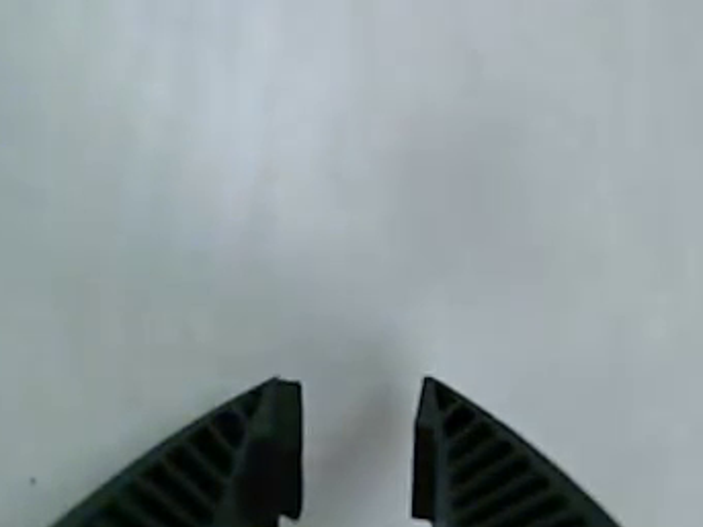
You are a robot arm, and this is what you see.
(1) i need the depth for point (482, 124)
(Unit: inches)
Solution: around 5.3 inches
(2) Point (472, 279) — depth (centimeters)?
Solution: around 13.5 centimeters
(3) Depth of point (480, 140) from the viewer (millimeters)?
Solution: around 135 millimeters
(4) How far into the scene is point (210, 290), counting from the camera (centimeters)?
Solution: around 14.0 centimeters
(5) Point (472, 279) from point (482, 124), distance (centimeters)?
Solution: around 2.3 centimeters
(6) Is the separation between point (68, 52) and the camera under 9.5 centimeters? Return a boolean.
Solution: false
